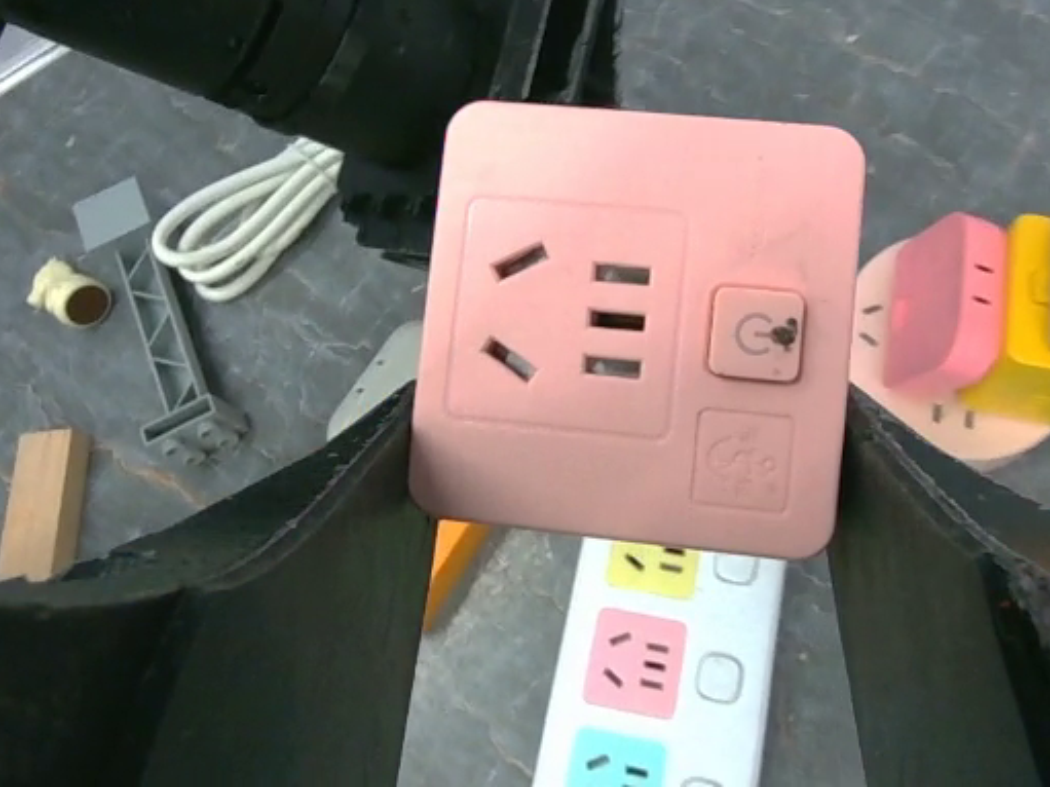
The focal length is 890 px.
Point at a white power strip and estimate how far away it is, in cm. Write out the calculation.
Position in the image: (654, 724)
Edges: (560, 661), (770, 687)
Size in the image = √((770 − 560)² + (687 − 661)²) = 212 px
Real size ≈ 7.7 cm
Distance from the camera = focal length × real size / size in the image = 890 × 7.7 / 212 = 32.3 cm
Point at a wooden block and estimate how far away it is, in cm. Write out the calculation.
Position in the image: (48, 479)
Edges: (10, 500), (80, 512)
Size in the image = √((80 − 10)² + (512 − 500)²) = 71 px
Real size ≈ 2.9 cm
Distance from the camera = focal length × real size / size in the image = 890 × 2.9 / 71 = 36.4 cm
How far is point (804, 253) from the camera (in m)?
0.12
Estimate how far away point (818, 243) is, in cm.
12.0
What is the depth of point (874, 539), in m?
0.11
